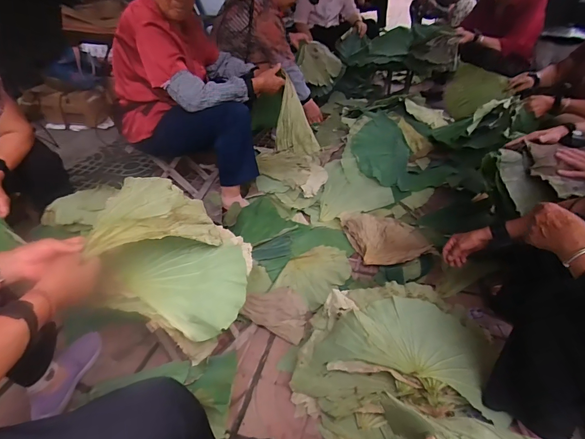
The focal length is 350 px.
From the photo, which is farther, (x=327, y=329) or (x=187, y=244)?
(x=327, y=329)

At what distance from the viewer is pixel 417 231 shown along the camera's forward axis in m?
1.298

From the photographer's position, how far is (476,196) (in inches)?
49.27

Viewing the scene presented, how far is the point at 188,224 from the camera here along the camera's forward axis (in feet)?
2.579

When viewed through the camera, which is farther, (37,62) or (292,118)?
(37,62)

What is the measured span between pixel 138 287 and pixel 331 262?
2.289 ft

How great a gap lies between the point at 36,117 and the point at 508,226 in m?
2.451

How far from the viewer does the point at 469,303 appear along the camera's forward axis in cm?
100.6

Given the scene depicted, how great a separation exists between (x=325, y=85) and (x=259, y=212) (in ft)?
3.563

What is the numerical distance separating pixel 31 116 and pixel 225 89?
5.128 ft

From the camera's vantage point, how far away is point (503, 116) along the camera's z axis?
47.34 inches

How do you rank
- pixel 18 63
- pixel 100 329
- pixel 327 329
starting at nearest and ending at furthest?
pixel 327 329, pixel 100 329, pixel 18 63

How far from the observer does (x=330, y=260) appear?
1.254m

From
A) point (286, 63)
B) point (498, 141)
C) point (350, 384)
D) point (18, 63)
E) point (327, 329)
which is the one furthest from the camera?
point (18, 63)

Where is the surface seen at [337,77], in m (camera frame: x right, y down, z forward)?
(0.262, -0.831, 2.058)

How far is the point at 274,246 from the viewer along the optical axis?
1.281 meters

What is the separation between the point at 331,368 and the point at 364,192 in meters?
0.812

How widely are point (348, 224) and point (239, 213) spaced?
42.6 cm

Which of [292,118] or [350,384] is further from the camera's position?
[292,118]

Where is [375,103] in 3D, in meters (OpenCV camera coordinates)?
(0.396, -0.553, 1.670)

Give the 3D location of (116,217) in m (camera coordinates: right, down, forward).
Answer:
(-0.366, -0.004, 0.730)

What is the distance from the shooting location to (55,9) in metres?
2.065

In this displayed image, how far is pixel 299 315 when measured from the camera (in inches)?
41.17
